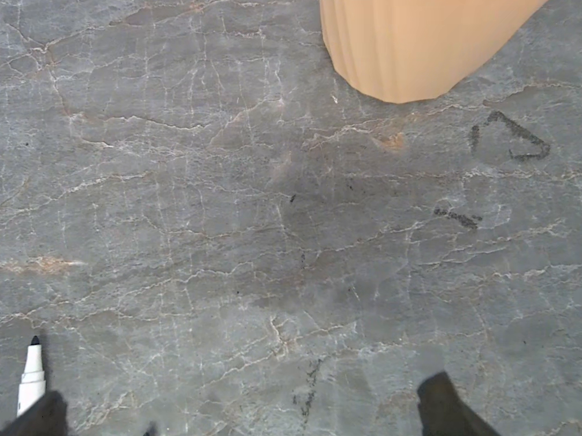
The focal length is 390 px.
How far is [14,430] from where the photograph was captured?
7.1 centimetres

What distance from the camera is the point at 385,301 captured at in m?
0.24

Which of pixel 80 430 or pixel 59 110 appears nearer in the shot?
pixel 80 430

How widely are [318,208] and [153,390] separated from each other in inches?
5.63

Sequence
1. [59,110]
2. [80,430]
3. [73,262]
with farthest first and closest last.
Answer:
[59,110], [73,262], [80,430]

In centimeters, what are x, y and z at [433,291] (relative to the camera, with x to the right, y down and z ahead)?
(8.2, 4.0, 24.5)

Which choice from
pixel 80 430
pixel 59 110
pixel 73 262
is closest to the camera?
pixel 80 430

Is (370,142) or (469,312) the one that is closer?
(469,312)

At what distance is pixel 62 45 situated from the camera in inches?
11.05

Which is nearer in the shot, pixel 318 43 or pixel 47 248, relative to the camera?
pixel 47 248

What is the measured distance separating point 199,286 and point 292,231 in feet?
0.22

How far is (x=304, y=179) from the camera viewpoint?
0.852 ft

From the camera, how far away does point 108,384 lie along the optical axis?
0.738 feet

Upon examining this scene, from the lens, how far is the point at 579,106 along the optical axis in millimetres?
278

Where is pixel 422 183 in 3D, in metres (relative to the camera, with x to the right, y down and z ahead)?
(0.083, -0.022, 0.261)

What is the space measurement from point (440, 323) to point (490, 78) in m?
0.16

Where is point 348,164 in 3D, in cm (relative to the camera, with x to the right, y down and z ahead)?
(3.7, -3.4, 26.3)

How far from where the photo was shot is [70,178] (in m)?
0.26

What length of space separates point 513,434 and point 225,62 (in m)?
0.28

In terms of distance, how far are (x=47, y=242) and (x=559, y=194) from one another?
0.33 m

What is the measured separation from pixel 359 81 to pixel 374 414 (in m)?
0.19

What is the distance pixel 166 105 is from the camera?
27.0 cm

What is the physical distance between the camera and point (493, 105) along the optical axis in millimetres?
276
